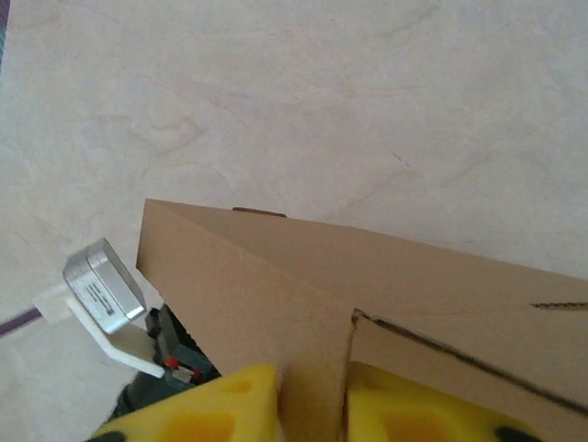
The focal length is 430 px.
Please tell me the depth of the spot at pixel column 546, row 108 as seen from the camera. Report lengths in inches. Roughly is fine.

12 inches

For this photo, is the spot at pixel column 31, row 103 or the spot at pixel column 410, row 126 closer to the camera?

the spot at pixel column 410, row 126

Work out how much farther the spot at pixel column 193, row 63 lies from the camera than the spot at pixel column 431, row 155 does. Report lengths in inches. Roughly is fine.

4 inches

